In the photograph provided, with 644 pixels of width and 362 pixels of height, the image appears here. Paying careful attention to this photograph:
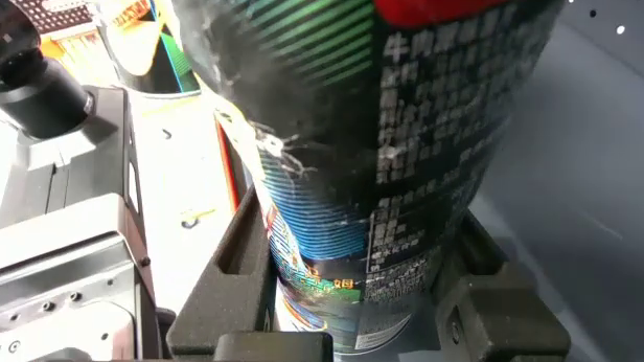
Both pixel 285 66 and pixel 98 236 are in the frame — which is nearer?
pixel 285 66

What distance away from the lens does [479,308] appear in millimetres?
74

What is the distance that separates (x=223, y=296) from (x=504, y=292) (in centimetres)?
6.3

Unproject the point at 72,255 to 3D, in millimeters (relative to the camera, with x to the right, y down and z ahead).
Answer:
(-245, 74, 338)

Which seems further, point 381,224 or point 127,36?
point 127,36

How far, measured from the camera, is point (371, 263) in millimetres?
70

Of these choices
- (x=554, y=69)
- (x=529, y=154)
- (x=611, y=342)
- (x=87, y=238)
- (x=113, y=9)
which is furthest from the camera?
(x=87, y=238)

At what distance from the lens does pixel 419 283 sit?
86 mm

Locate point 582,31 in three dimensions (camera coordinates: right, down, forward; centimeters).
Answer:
(20.8, -11.9, 27.2)

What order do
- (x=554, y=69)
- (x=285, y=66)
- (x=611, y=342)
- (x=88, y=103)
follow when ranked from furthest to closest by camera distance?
1. (x=88, y=103)
2. (x=554, y=69)
3. (x=611, y=342)
4. (x=285, y=66)

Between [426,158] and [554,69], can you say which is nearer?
[426,158]

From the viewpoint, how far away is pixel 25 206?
0.367 m

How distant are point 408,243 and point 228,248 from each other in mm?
45

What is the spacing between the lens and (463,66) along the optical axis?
4.4cm

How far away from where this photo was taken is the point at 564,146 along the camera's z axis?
0.231m

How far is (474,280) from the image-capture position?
0.080m

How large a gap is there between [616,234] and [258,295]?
216 millimetres

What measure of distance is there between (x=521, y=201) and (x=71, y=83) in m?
0.489

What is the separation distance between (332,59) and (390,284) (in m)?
0.056

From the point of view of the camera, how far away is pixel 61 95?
0.400 metres

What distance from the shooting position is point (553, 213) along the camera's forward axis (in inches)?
8.01

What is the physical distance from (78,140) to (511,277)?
1.594 ft

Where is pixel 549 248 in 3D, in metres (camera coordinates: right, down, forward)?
(0.128, 0.038, 0.191)
